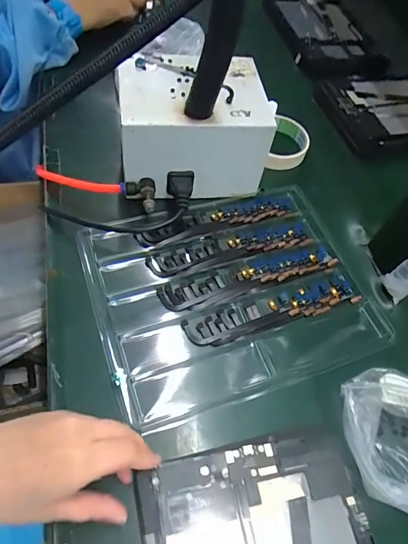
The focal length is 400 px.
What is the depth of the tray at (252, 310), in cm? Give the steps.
Endpoints: (117, 403), (386, 317)
Physical size ≈ 28.8 cm
Size in pixels = √((386 − 117)² + (403 − 317)²) = 282 px
Depth = focal length × physical size ÷ size in pixels = 400 × 28.8 ÷ 282 = 40.9 cm
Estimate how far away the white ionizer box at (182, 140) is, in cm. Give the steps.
Endpoints: (120, 126), (276, 126)
Physical size ≈ 17.9 cm
Size in pixels = 276 − 120 = 156 px
Depth = focal length × physical size ÷ size in pixels = 400 × 17.9 ÷ 156 = 45.9 cm
